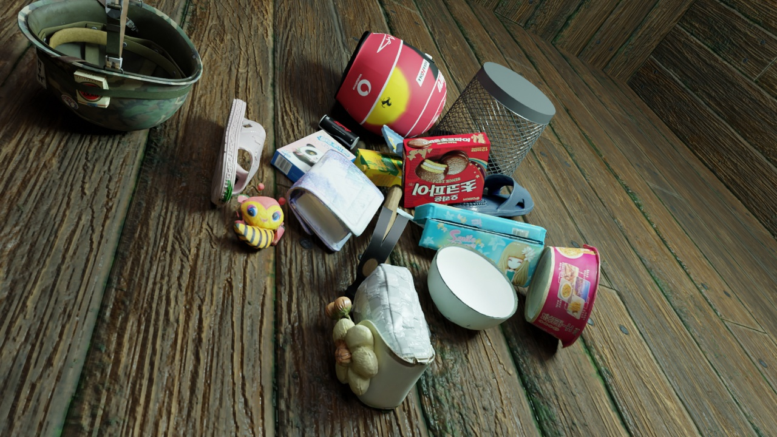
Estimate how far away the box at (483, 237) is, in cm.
100.2
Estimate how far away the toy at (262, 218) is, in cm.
80.0
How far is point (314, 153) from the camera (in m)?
0.984
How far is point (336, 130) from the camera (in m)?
1.099
